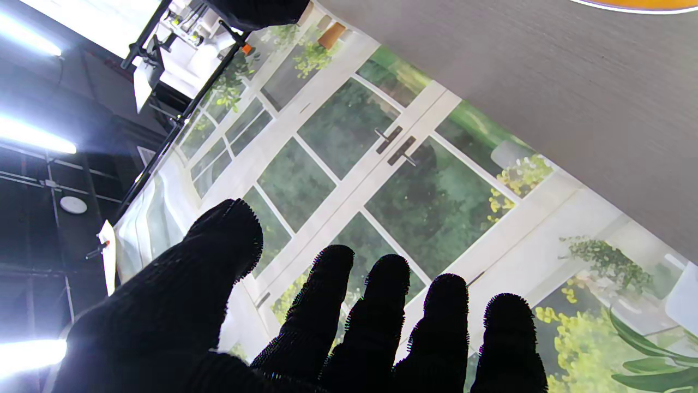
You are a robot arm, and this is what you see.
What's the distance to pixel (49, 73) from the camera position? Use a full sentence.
From the lens, pixel (49, 73) is about 341 cm away.
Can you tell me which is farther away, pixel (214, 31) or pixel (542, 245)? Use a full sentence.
Of pixel (214, 31) and pixel (542, 245), the more distant from the viewpoint is pixel (214, 31).
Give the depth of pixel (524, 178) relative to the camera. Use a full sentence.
The distance between the lens and pixel (524, 178) is 51 cm.
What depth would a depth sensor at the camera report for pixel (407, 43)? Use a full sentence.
Pixel (407, 43) is at a depth of 58 cm.
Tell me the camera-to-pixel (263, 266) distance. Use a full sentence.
The range from the camera to pixel (263, 266) is 76 cm.
